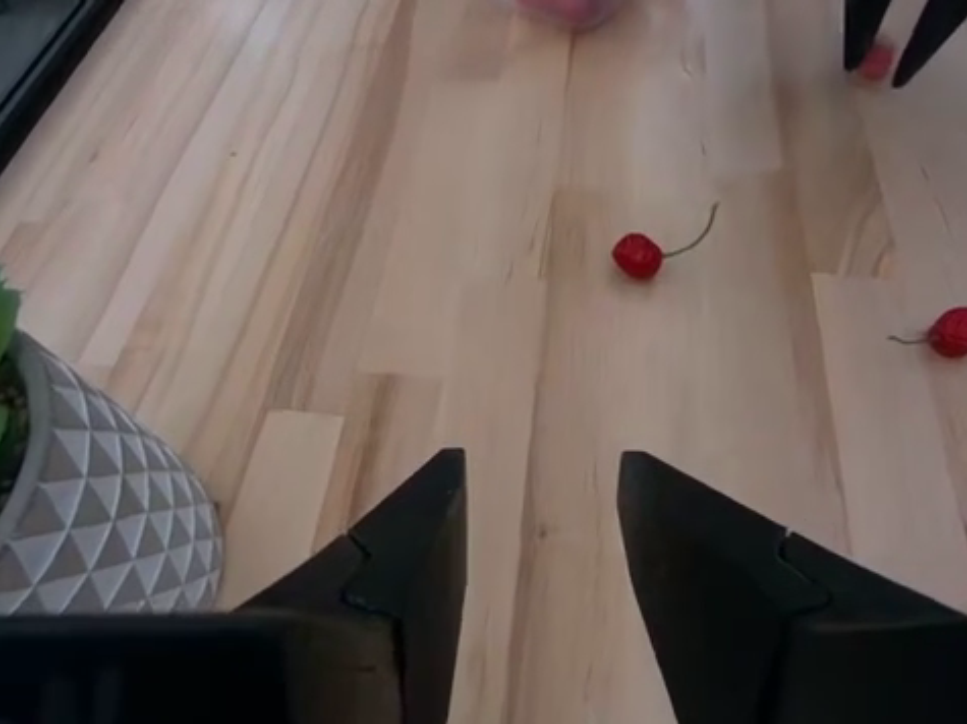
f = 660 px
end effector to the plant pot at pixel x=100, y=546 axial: 83 mm
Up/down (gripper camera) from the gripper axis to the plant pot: down
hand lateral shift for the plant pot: left by 134 mm
